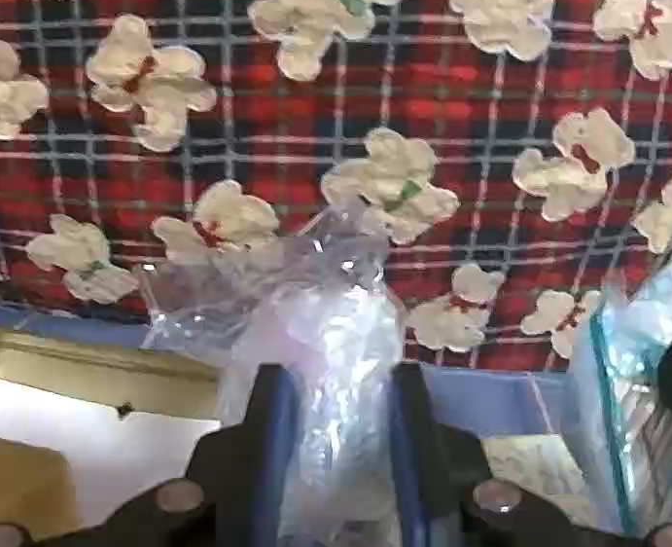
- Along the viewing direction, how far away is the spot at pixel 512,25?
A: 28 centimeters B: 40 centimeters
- A: 28 centimeters
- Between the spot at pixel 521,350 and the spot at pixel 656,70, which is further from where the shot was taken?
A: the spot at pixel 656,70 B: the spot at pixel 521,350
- B: the spot at pixel 521,350
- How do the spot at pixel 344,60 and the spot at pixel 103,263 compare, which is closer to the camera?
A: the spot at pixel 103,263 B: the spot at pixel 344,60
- B: the spot at pixel 344,60
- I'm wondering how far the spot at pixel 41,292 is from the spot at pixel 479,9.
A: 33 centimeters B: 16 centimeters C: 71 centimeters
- A: 33 centimeters
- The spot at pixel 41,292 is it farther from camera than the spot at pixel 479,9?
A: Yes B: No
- A: Yes
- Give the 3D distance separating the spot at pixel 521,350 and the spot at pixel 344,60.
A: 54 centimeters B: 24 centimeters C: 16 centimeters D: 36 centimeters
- B: 24 centimeters
